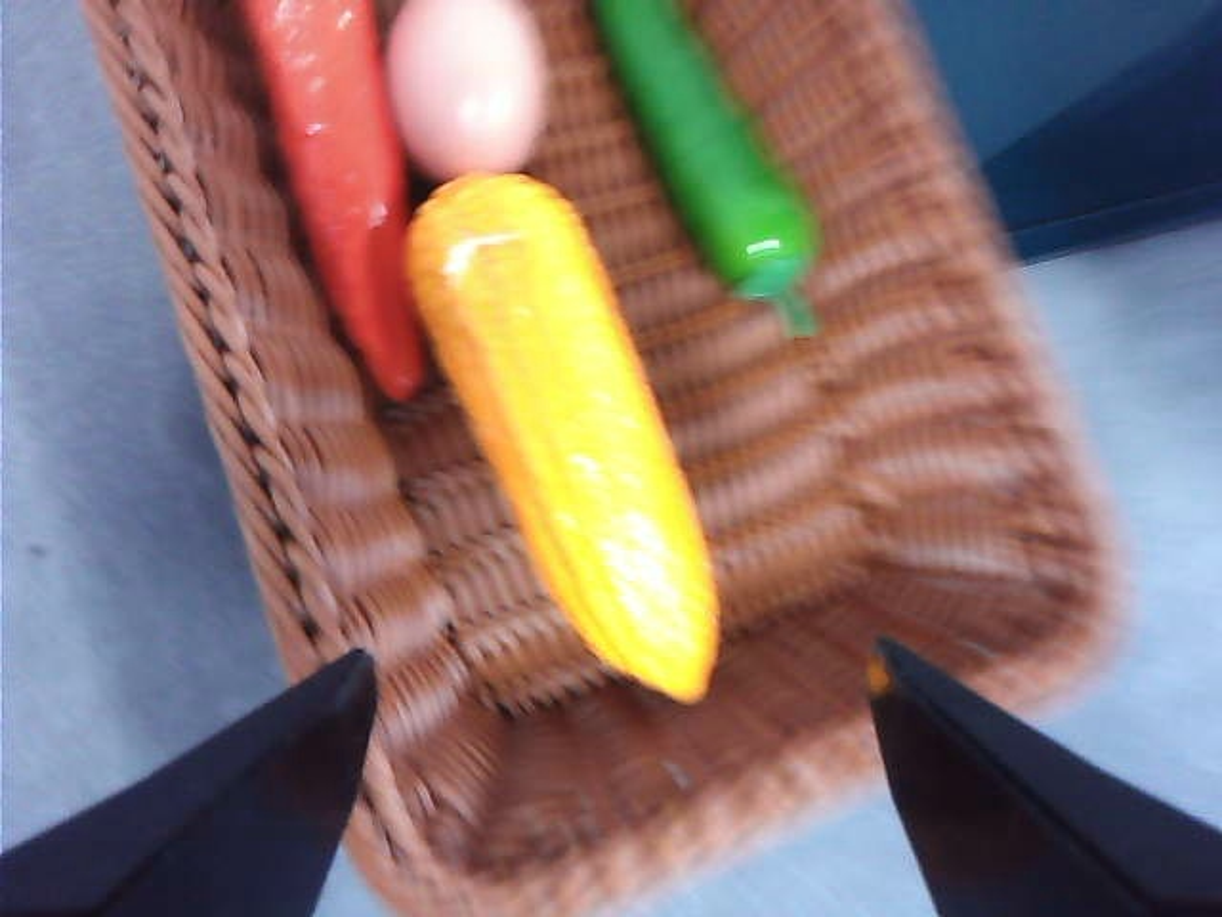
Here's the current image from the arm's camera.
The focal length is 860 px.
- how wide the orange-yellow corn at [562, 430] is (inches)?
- 1.8 in
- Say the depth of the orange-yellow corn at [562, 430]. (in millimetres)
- 210 mm
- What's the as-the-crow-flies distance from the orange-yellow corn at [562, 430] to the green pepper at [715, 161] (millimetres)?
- 96 mm
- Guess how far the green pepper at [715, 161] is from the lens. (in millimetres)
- 248 mm
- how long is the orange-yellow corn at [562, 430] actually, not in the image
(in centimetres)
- 14.0 cm
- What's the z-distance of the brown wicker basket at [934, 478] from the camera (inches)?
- 9.8 in
